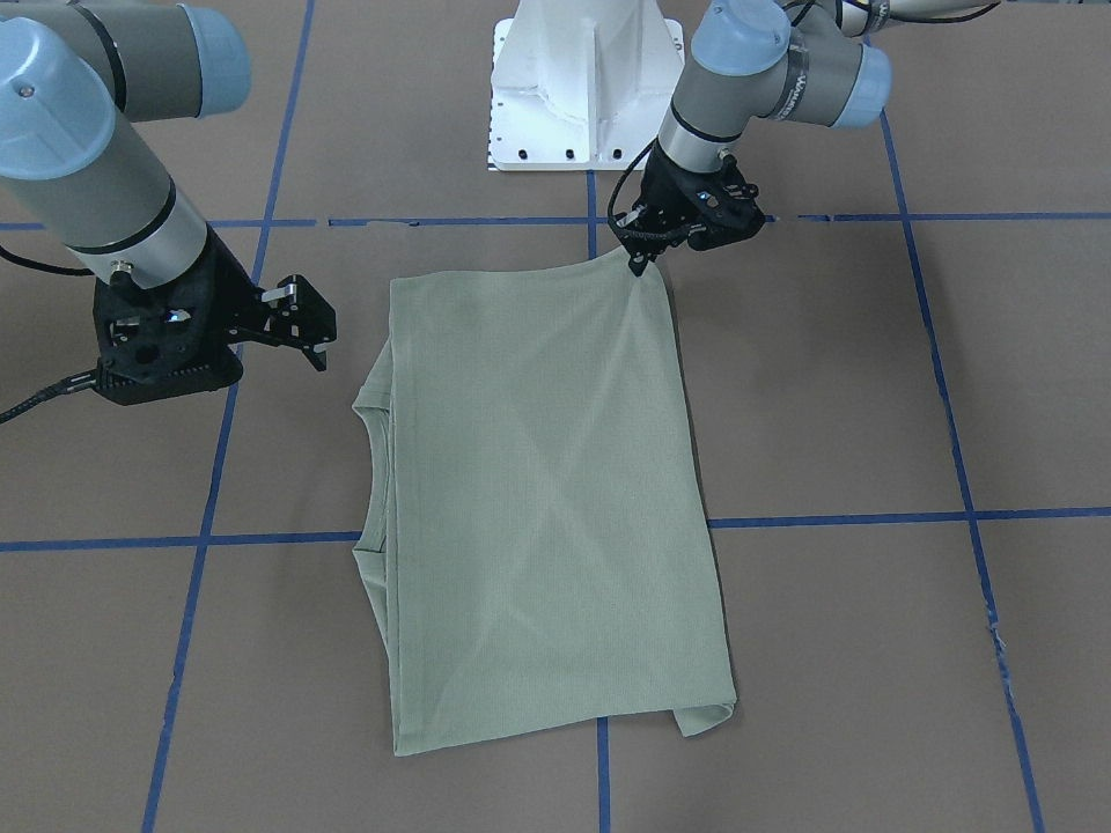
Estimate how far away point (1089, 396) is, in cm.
92.7
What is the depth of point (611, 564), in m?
0.809
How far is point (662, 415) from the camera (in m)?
0.866
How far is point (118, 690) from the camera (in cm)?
75.0
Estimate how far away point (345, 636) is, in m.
0.778
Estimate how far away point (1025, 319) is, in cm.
96.9
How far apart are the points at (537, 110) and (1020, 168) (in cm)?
64.8
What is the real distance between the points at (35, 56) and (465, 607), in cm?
55.1
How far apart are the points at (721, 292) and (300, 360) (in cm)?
49.2
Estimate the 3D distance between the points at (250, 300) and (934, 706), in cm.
70.1
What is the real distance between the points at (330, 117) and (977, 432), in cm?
90.5
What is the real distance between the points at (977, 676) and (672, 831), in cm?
32.9
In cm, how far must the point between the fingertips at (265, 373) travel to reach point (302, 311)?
11.1
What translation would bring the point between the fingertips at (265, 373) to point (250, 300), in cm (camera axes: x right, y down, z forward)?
3.6, -4.7, -9.7
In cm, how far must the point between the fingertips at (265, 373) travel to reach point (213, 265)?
16.5
